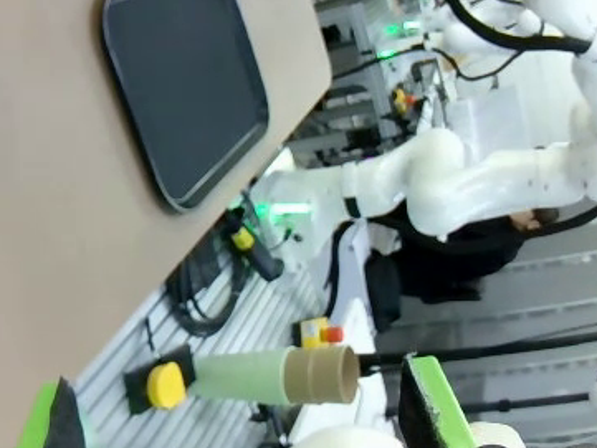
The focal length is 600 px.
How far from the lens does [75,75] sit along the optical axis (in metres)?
0.52

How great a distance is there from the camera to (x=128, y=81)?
594mm

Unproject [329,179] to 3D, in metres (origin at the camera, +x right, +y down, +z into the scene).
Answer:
(0.063, -0.087, 1.184)

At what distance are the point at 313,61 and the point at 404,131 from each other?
1602mm

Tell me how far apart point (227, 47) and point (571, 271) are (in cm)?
431.3

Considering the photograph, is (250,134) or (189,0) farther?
(250,134)

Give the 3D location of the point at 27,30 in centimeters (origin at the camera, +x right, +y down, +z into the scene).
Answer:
(-23.2, -16.6, 46.4)

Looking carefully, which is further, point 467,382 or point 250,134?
point 467,382

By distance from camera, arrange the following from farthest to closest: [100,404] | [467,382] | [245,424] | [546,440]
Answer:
[467,382] → [546,440] → [245,424] → [100,404]

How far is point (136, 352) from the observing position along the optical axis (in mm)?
797

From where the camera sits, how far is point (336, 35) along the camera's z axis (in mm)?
2874

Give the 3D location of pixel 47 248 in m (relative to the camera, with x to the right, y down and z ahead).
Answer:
(-0.208, 0.024, 0.473)

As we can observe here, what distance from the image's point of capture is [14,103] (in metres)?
0.45

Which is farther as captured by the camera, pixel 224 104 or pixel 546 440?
pixel 546 440

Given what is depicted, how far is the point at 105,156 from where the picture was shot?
55.5 centimetres

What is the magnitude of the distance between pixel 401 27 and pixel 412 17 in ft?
0.41

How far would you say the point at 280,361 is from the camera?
0.85 metres

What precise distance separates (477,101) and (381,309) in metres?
1.08

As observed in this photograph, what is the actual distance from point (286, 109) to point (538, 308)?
383.5cm

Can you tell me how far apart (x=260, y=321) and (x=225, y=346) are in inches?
5.51

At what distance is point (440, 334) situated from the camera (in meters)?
4.42

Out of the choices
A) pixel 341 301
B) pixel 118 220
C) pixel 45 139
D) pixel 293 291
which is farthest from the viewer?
pixel 341 301

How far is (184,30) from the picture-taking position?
0.71 metres
